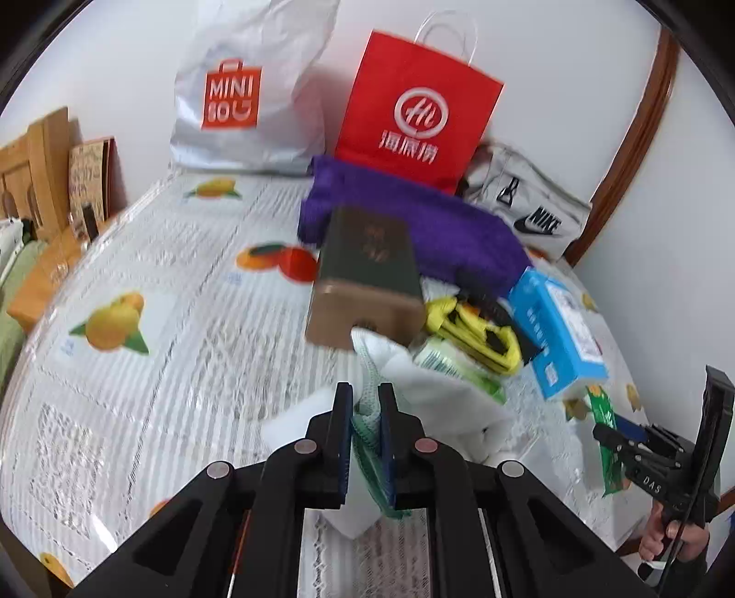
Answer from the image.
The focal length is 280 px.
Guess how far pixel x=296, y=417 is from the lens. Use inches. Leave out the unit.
6.5
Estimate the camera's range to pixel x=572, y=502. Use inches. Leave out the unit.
6.9
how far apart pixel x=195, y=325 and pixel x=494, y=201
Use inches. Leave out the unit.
20.4
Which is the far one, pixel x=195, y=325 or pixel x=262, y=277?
pixel x=262, y=277
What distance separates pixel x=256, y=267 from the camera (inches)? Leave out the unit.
9.9
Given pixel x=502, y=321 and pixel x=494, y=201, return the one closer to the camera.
pixel x=502, y=321
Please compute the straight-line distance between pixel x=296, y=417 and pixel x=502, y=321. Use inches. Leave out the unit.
9.3
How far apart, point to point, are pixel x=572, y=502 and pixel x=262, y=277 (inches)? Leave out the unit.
14.7
